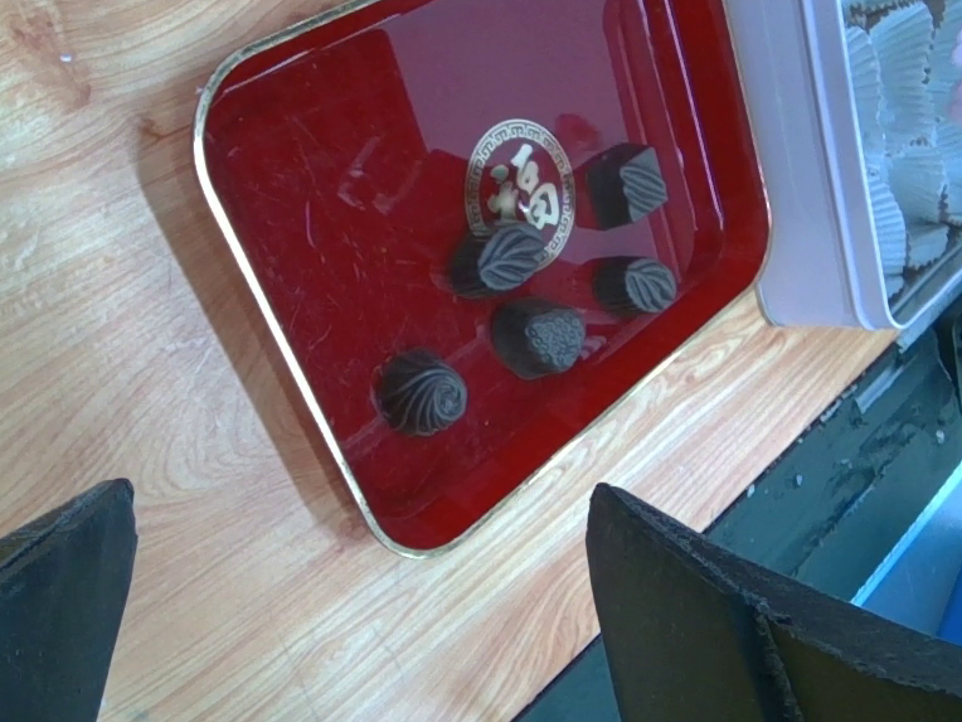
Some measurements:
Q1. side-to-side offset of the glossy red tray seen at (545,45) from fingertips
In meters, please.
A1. Looks like 0.065 m to the right.

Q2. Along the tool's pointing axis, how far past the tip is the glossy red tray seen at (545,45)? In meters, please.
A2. Around 0.212 m to go.

